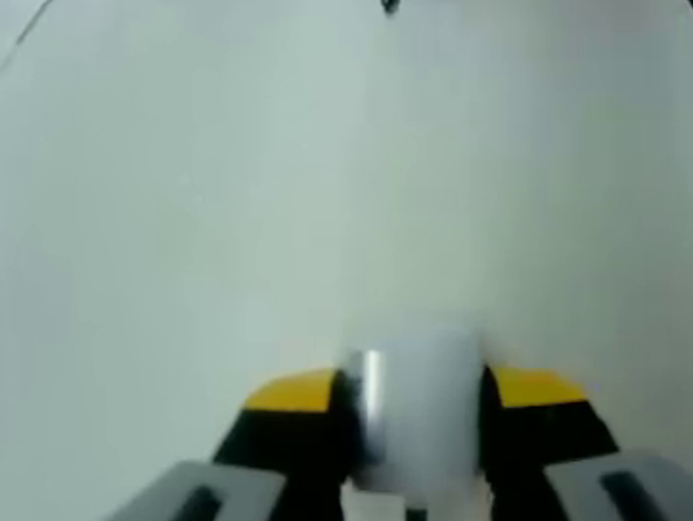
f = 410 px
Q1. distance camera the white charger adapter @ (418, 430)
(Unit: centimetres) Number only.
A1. 9

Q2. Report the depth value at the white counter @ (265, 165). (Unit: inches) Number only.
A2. 6

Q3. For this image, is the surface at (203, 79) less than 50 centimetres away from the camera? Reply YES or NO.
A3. YES

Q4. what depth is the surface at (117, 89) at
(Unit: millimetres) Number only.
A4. 198

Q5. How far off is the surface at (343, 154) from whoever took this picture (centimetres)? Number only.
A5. 16

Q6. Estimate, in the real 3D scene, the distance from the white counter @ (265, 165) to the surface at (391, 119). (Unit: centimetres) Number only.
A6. 6

